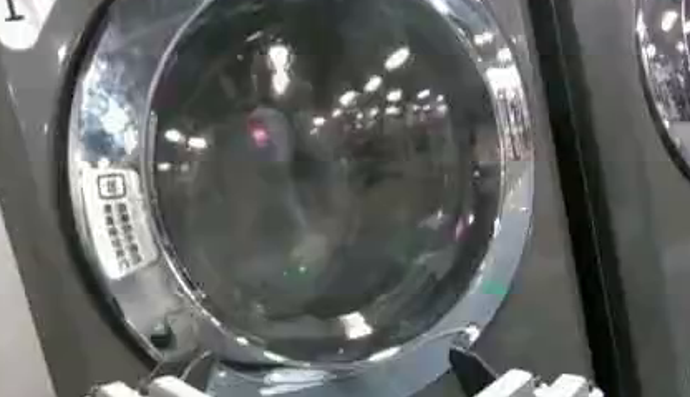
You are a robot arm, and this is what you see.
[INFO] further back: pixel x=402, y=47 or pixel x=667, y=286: Pixel x=667, y=286.
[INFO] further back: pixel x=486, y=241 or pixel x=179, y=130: Pixel x=486, y=241.
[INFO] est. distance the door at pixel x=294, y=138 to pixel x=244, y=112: 2.5 inches.
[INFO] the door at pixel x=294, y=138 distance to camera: 25.1 inches.
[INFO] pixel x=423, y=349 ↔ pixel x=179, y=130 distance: 14.6 inches.
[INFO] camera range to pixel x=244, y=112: 24.3 inches.
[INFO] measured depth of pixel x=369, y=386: 23.9 inches.
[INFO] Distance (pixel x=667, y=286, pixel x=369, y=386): 19.6 inches.
